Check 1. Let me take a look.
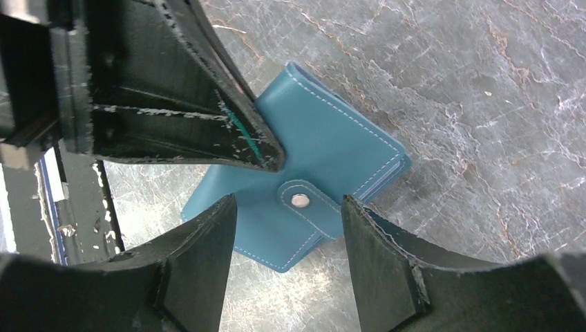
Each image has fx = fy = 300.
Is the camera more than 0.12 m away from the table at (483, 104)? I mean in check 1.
Yes.

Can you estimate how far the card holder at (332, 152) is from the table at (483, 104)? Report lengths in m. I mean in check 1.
0.115

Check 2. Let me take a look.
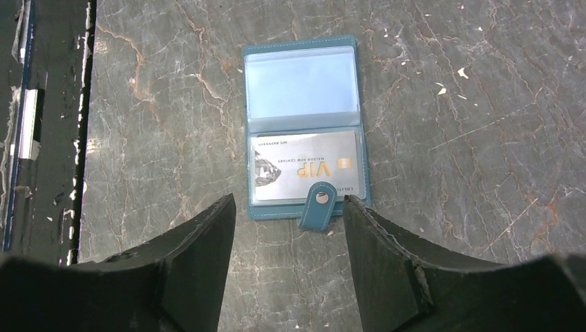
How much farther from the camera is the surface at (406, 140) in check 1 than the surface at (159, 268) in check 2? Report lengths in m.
0.132

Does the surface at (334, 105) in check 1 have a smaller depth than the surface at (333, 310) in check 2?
Yes.

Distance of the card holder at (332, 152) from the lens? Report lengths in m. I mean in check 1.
0.142

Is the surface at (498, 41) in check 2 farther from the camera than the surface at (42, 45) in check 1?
Yes.

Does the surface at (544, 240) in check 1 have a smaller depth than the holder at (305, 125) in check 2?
Yes.

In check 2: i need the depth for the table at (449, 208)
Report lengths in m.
0.246

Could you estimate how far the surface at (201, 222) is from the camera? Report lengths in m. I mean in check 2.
0.104

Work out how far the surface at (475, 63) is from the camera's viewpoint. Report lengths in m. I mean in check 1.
0.190

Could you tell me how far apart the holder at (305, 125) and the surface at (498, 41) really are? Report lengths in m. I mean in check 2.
0.191

